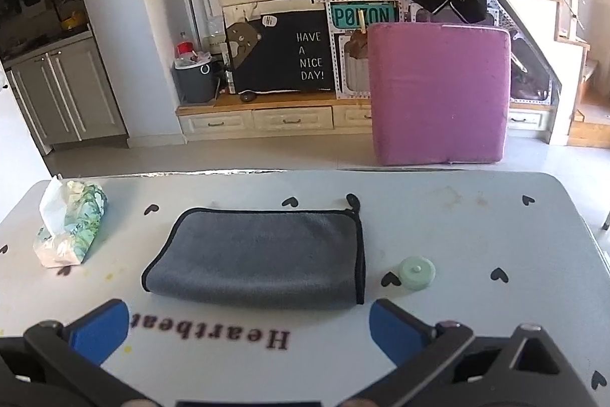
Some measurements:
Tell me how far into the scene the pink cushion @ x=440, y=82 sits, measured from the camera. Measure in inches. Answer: About 63.8 in.
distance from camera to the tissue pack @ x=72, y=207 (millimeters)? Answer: It's roughly 628 mm from the lens.
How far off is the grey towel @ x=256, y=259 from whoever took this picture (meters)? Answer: Roughly 0.534 m from the viewpoint.
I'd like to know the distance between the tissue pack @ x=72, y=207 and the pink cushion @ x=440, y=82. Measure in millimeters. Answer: Roughly 1729 mm in a straight line.
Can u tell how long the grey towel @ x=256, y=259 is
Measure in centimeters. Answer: Roughly 30.7 cm at its longest.
